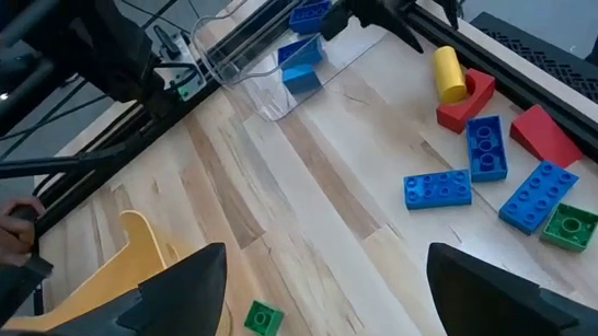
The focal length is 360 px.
The gripper is, relative to the small blue plastic brick seen at [549, 182] in this image, on the left.
As seen in the photo, from the small green block seen at [571, 226] the gripper is off to the left.
Sideways direction for the blue block seen at [483, 127] to reach alignment with the gripper, in image terms: left.
